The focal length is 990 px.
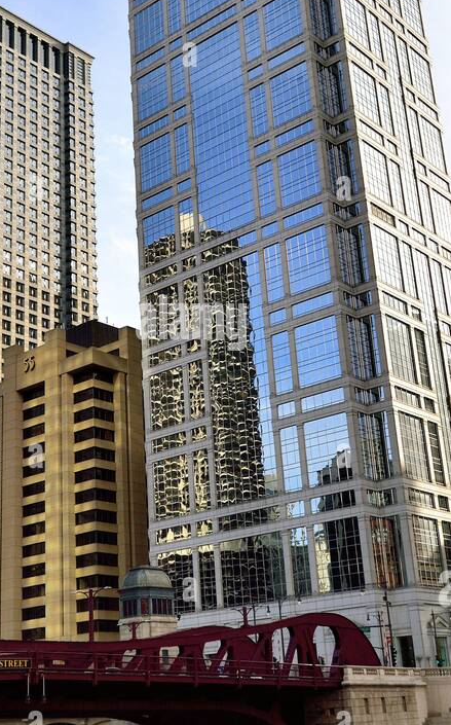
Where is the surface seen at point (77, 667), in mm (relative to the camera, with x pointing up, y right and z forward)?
(-16279, -7842, 51762)

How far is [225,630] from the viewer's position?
202 ft

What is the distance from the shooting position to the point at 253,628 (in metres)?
64.8

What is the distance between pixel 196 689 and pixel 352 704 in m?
14.8

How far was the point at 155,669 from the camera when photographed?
55.4m

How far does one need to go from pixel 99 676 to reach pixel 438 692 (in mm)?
35649

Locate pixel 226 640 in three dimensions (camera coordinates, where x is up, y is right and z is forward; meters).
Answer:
(-17.72, 0.04, 62.28)

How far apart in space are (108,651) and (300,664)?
52.7ft

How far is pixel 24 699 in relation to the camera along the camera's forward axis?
4673 cm

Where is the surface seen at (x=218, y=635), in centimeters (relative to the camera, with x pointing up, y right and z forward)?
(-1690, -47, 6049)

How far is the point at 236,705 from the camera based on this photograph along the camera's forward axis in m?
60.5

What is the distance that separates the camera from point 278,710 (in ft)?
213

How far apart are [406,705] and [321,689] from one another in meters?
9.25

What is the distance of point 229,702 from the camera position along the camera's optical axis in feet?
197

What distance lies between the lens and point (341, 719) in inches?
2583

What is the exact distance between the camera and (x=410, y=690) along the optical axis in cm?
7268

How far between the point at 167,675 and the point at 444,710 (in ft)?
96.7

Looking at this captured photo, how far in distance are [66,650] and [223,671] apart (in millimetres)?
14877
